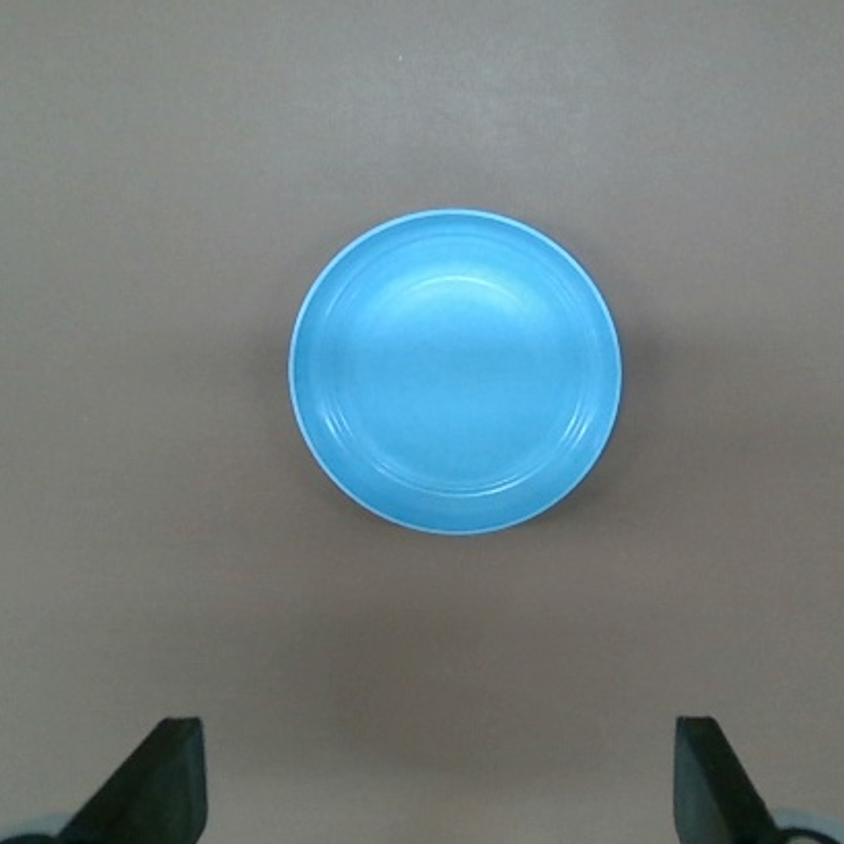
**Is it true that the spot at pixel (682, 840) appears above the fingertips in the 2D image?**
no

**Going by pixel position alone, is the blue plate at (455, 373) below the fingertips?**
no

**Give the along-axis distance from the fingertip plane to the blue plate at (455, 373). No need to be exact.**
~34 centimeters

